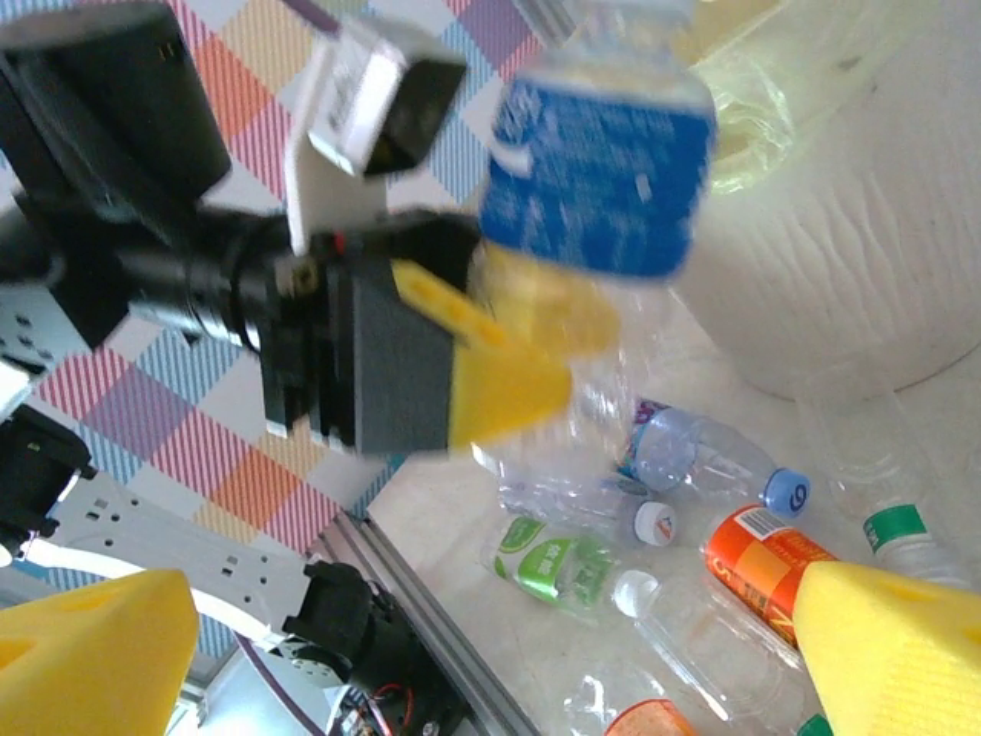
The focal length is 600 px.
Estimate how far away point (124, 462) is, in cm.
71.2
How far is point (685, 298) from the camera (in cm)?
44.4
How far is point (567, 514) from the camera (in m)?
0.51
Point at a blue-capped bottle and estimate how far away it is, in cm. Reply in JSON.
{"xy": [604, 129], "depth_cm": 15.2}
